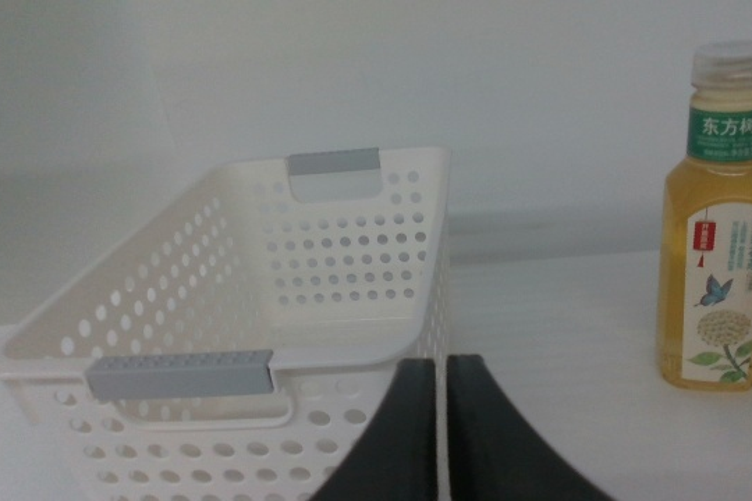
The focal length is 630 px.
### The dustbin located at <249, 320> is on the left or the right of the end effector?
left

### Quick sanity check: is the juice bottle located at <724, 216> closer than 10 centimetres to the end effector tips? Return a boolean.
false

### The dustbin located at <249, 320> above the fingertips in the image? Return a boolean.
true

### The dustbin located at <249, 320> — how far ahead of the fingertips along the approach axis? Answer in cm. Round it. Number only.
34

